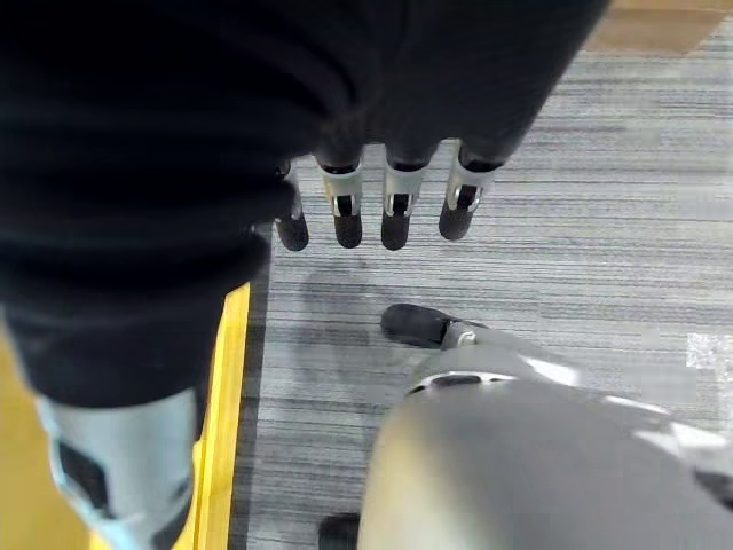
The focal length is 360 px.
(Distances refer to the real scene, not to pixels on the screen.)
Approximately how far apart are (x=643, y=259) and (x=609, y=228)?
2.79 inches

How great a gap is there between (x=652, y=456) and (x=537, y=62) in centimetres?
16.2

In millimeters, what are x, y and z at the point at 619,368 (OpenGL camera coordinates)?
(426, -120, -574)

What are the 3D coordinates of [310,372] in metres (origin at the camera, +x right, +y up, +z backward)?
(-0.065, -0.136, -0.612)

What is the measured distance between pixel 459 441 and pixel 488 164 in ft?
0.39

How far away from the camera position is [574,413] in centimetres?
18.1

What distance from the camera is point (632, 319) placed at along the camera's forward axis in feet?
1.90

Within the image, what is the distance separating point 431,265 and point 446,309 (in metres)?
0.08

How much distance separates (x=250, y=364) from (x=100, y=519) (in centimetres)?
56.4

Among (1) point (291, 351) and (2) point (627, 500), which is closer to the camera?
(2) point (627, 500)

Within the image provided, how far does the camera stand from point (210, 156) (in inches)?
2.19

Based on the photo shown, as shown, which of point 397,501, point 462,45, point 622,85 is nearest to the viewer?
point 462,45

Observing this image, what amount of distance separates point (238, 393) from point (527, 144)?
23.37 inches

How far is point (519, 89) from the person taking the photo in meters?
0.08

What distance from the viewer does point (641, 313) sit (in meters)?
0.58

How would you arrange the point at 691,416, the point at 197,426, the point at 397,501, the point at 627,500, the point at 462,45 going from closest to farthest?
the point at 462,45
the point at 197,426
the point at 627,500
the point at 397,501
the point at 691,416

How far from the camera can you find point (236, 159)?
5.9cm

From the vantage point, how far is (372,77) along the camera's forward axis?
0.221ft

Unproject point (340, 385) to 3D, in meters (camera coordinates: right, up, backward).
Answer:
(-0.014, -0.157, -0.607)

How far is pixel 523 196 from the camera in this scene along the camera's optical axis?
1.977 ft

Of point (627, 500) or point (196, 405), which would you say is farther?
point (627, 500)

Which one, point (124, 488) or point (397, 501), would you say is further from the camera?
point (397, 501)

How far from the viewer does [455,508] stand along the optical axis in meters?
0.13
